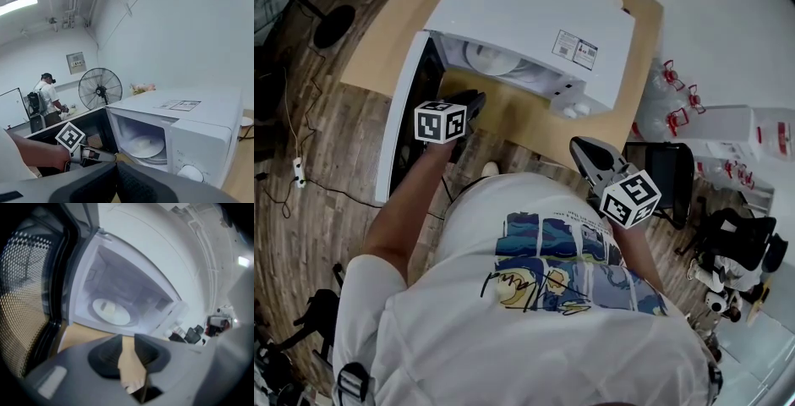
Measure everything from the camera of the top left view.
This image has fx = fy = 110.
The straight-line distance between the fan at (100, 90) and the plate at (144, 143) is 59.2 inches.
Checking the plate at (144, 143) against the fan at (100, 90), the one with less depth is the plate.
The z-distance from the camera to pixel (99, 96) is 70.4 inches.
